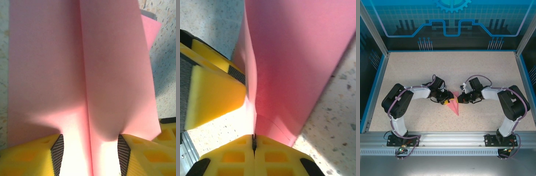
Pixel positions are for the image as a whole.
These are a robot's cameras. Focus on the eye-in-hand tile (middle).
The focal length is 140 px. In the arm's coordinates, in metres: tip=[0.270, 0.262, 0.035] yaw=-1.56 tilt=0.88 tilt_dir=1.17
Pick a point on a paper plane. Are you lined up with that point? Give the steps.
Paper plane: at (296, 55)
Where the gripper would land if lowered vertically: (281, 130)
Offset right in the picture ≈ 0.012 m
Offset up in the picture ≈ 0.056 m
Picture right, in the arm's axes = (cos(yaw), sin(yaw)) = (cos(-1.56), sin(-1.56)) = (0.011, -1.000)
Picture up, in the arm's axes = (-sin(yaw), cos(yaw)) = (1.000, 0.011)
Move = offset right × picture right + offset up × picture up = 0.012 × (0.011, -1.000) + 0.056 × (1.000, 0.011) = (0.056, -0.011) m
New position = tip + move = (0.270, 0.262) + (0.056, -0.011) = (0.326, 0.251) m
Distance to move = √(0.056² + (-0.011)²) = 0.057 m
Lined up (within 0.02 m)? 0.057 ≥ 0.02, so no
